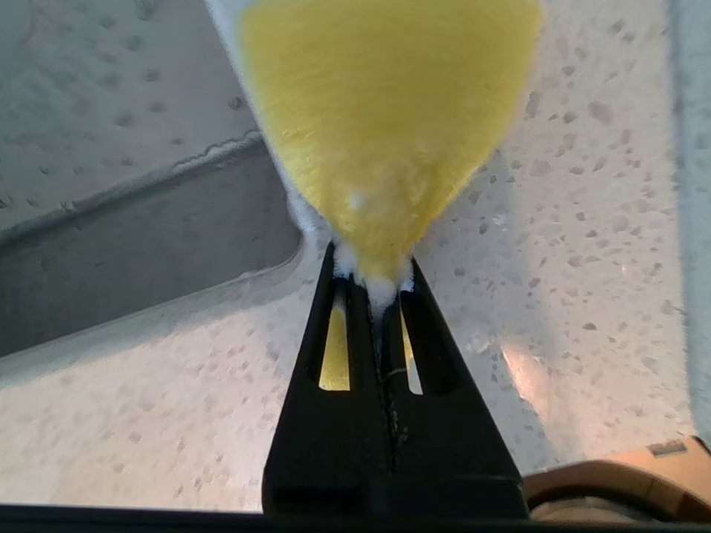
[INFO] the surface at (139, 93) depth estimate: 32.7 centimetres.
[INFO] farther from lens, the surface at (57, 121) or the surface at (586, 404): The surface at (57, 121).
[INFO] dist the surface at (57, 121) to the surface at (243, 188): 14.6 centimetres.
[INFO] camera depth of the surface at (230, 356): 15.0 centimetres.
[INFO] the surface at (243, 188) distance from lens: 34.3 centimetres.
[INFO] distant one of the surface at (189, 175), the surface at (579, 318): The surface at (189, 175).
